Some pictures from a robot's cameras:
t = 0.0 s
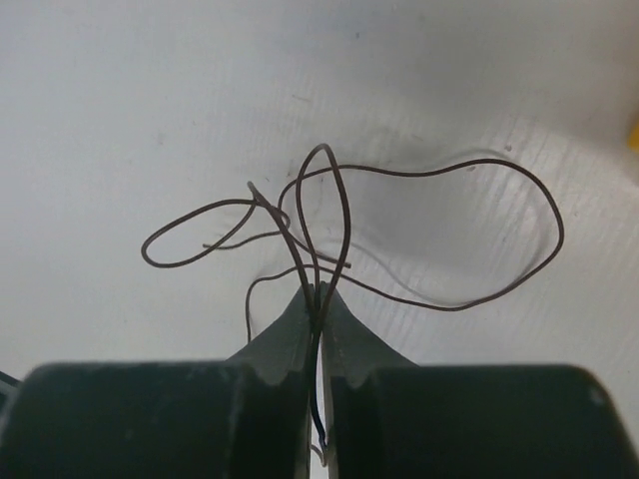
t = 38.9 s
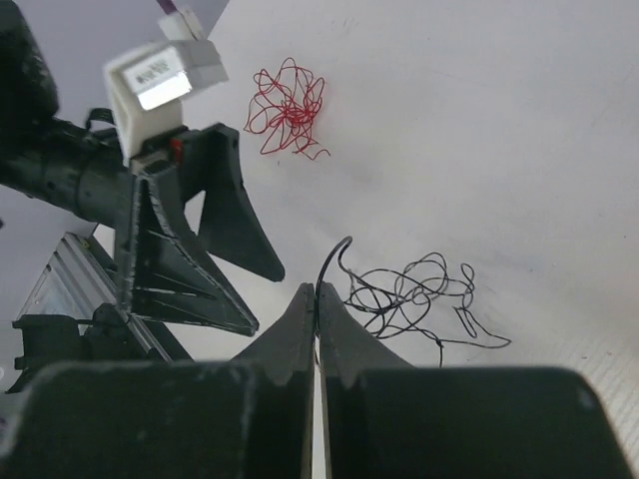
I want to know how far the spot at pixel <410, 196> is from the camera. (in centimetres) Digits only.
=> 41
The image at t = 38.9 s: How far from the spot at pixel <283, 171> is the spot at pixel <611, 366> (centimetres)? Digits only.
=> 39
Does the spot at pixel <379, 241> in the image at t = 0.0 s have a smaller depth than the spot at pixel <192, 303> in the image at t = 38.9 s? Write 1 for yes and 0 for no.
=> 1
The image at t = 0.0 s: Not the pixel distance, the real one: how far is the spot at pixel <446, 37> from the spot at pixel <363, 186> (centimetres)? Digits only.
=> 7
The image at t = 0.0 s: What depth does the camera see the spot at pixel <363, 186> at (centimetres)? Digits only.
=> 19
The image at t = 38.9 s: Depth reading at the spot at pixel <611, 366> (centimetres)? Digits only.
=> 29
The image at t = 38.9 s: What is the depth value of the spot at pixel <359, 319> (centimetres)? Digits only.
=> 40
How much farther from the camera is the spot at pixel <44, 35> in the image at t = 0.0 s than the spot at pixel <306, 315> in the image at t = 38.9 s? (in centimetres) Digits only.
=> 11
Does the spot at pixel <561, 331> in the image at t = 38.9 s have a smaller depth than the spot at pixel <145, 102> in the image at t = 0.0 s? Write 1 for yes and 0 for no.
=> 0
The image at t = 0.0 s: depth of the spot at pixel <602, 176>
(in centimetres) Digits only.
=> 16
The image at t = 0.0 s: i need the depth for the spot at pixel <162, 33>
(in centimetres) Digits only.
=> 20
